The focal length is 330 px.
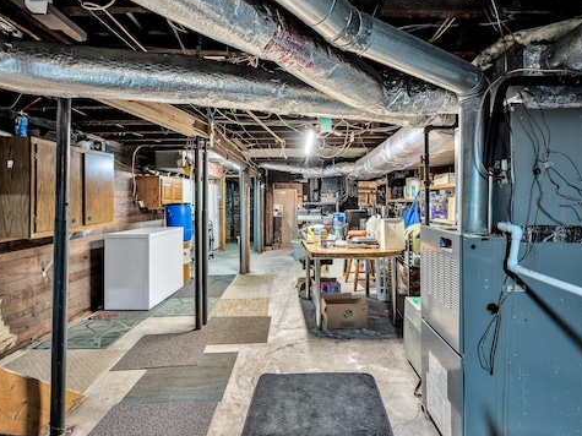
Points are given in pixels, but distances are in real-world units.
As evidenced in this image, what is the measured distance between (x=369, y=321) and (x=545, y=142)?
8.71ft

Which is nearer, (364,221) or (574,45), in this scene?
(574,45)

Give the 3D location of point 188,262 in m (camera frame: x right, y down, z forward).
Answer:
(-1.65, 0.72, 5.53)

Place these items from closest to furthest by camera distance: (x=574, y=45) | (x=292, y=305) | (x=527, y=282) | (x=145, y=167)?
(x=574, y=45) → (x=527, y=282) → (x=292, y=305) → (x=145, y=167)

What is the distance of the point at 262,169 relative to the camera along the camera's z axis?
837 centimetres

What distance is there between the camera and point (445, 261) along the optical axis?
1769 millimetres

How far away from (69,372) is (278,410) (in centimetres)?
178

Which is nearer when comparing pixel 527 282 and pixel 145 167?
pixel 527 282

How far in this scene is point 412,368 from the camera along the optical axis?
2.66 meters

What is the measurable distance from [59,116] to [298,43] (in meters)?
1.56

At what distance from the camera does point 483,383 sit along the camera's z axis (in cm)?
158

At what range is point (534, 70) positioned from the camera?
143 centimetres

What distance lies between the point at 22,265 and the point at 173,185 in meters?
2.44

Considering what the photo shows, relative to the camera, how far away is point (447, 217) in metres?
4.65

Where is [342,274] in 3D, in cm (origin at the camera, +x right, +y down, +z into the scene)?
(90, 96, 560)

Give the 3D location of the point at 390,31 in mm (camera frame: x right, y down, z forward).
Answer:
(417, -781, 1316)

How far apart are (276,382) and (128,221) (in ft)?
11.5

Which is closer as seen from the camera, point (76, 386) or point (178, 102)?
point (178, 102)

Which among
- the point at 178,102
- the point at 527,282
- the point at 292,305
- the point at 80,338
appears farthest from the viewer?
the point at 292,305

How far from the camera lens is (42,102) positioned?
3.11m

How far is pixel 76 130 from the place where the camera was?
3.83m

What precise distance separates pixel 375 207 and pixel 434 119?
4.87 meters

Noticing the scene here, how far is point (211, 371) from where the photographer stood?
9.00 ft
